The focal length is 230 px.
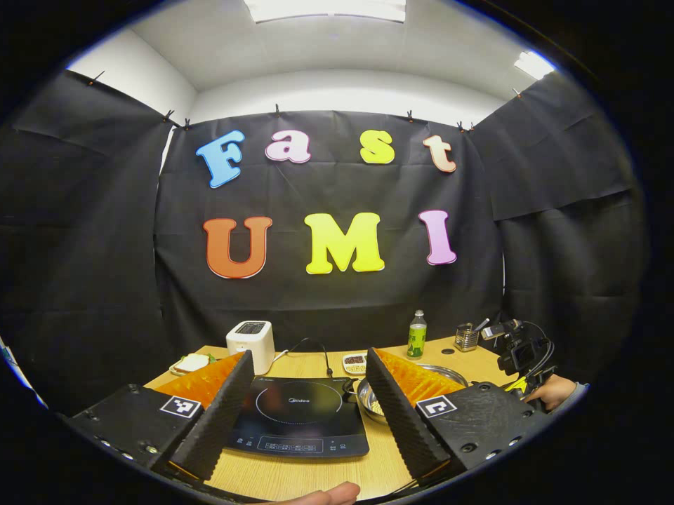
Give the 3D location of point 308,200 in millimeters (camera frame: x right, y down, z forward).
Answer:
(-134, -288, 1054)

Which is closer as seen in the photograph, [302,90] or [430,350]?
[430,350]

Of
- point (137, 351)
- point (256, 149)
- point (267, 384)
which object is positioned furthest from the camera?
point (256, 149)

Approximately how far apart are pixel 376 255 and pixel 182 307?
3.300 ft

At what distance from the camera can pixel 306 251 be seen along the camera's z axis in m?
1.02

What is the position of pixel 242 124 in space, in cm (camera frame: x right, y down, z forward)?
(-54.0, -88.0, 105.2)

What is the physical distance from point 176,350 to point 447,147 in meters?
2.12

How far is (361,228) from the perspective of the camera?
106.9cm

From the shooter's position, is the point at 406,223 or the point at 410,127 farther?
the point at 410,127

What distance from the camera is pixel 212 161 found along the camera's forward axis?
39.27 inches

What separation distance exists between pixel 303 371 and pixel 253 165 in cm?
110.0

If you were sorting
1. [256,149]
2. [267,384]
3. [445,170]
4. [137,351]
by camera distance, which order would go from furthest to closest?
[445,170] → [256,149] → [137,351] → [267,384]

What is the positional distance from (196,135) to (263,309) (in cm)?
122.4

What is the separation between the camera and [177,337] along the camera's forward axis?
85.9 cm

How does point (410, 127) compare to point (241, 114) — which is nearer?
point (241, 114)

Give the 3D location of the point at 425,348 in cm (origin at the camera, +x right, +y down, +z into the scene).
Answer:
(38.1, 45.0, 80.8)

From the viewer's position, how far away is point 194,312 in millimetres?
897

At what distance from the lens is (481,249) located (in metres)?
1.11

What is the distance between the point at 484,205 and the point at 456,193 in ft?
0.72

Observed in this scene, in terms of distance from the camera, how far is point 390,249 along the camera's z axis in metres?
1.08

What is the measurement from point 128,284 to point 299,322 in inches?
33.49

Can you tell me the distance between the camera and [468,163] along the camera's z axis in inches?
47.66

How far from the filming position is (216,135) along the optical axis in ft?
3.33
